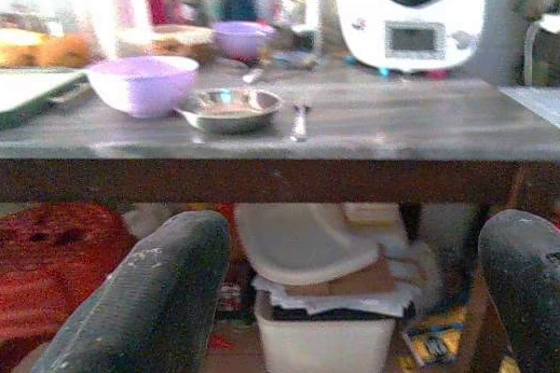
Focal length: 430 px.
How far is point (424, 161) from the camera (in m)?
0.53
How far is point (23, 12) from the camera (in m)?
0.93
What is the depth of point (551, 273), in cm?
7.3
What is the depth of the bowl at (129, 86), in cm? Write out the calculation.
Actual size ≈ 12.4 cm
Edge pixels: (92, 86), (191, 86)
Size in pixels = 191 - 92 = 99 px
Depth = focal length · actual size / size in pixels = 430 · 12.4 / 99 = 53.9 cm
